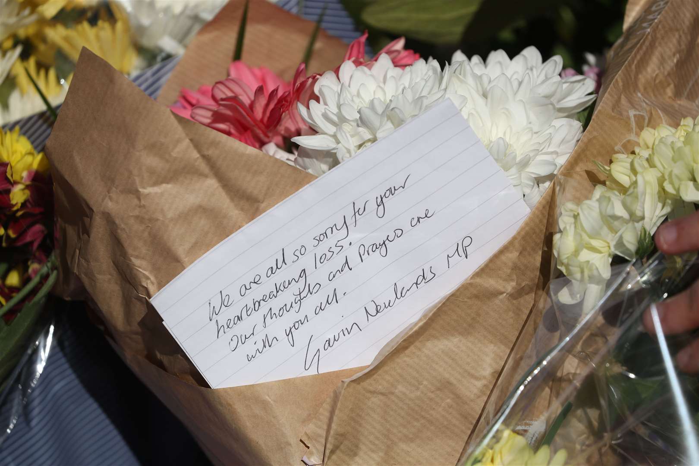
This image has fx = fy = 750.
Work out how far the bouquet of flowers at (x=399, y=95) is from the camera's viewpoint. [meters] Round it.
0.32 m
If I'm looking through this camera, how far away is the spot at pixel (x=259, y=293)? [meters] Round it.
0.32 m
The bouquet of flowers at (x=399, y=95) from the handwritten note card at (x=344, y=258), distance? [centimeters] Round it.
7 cm
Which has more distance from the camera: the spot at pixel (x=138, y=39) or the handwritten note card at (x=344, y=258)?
the spot at pixel (x=138, y=39)
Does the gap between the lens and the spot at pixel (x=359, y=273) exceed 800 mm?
nope
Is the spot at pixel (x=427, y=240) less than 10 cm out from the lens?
nope
